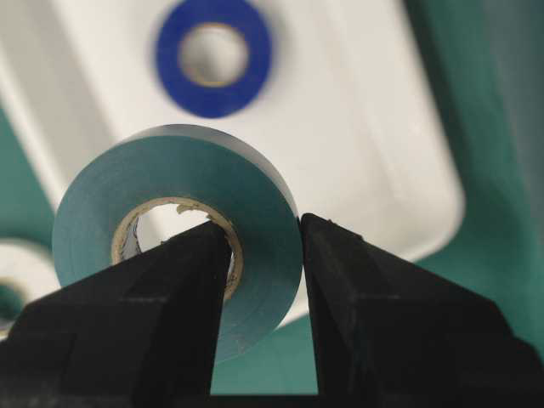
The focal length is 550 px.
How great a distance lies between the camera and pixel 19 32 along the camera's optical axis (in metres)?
0.299

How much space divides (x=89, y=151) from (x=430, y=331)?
0.285 metres

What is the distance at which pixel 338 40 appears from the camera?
33.0 cm

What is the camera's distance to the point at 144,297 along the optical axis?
0.299ft

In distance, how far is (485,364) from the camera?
0.255ft

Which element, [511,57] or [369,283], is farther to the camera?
[511,57]

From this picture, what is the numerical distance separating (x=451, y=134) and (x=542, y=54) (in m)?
0.076

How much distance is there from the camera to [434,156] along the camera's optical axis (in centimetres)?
32.8

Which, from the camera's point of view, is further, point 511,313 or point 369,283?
point 511,313

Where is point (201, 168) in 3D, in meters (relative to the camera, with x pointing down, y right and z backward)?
(-0.011, -0.017, -0.140)

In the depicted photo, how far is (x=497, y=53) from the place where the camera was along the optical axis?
1.130 ft

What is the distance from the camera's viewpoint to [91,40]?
0.323m

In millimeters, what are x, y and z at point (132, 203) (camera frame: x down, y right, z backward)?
(-2, -35, -143)

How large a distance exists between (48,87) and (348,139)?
0.605ft

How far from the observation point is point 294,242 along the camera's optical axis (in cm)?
14.8

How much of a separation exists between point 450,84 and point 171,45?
0.567 ft

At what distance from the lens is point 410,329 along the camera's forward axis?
80 mm

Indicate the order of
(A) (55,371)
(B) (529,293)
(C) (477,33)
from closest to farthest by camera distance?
(A) (55,371)
(C) (477,33)
(B) (529,293)

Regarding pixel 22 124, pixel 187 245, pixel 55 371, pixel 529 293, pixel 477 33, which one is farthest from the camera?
pixel 529 293

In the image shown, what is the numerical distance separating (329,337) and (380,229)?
0.235m

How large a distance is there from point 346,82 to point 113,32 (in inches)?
5.68

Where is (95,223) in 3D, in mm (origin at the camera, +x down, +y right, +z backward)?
(3, -45, -143)
